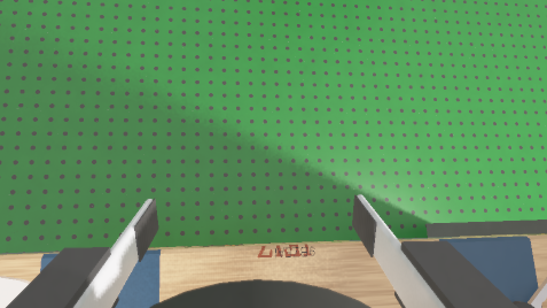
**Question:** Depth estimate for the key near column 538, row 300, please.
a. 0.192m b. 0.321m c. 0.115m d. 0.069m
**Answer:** a. 0.192m

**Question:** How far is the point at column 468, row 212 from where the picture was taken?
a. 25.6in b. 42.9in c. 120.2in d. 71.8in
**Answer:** b. 42.9in

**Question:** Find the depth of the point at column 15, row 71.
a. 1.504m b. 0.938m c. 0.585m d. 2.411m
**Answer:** b. 0.938m

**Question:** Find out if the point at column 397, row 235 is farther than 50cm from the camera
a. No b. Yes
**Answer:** b. Yes

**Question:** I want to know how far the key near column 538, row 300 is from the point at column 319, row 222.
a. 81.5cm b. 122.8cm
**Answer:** a. 81.5cm

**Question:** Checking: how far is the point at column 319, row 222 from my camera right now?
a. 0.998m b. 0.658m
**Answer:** a. 0.998m

